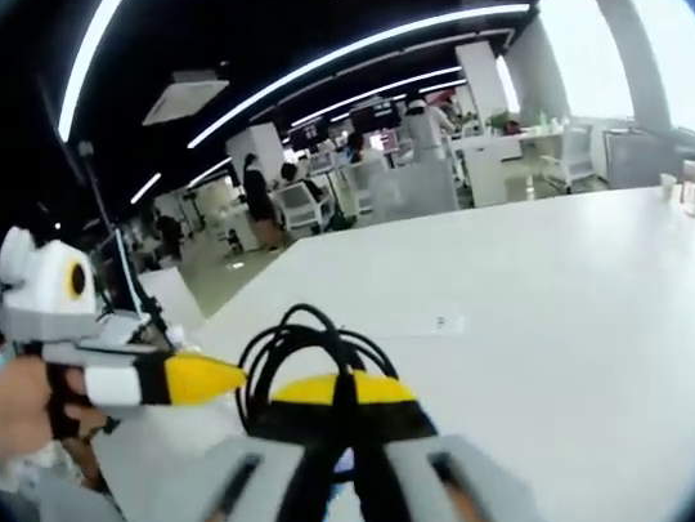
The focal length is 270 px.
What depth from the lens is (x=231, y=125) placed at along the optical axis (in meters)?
4.98

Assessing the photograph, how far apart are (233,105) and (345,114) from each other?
2459mm

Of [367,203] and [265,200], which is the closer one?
[367,203]

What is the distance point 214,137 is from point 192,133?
762 millimetres

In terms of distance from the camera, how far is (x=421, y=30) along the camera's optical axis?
3.16 m

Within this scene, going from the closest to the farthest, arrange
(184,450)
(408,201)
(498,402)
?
(498,402), (184,450), (408,201)

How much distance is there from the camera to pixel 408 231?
0.91 meters

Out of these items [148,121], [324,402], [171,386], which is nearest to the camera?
[324,402]

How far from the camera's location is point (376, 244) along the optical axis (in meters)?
0.90

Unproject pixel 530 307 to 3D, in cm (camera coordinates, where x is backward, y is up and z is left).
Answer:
(-39.3, -8.3, -32.5)

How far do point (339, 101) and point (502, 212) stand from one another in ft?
18.28

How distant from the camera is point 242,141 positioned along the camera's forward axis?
5.34 m

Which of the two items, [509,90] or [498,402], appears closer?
[498,402]

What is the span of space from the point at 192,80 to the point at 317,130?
1779 mm

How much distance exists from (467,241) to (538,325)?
37.4 cm

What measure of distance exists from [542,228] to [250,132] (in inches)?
241.64

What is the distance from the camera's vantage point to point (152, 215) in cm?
478.1

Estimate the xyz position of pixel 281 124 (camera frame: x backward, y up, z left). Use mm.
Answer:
(-5581, 3179, 1528)

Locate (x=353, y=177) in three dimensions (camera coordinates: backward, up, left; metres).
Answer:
(-2.625, 0.841, -0.062)

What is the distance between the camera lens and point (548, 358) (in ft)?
0.95

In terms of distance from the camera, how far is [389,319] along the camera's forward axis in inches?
20.66

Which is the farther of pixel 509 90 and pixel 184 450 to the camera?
pixel 509 90

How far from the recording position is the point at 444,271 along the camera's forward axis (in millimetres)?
609
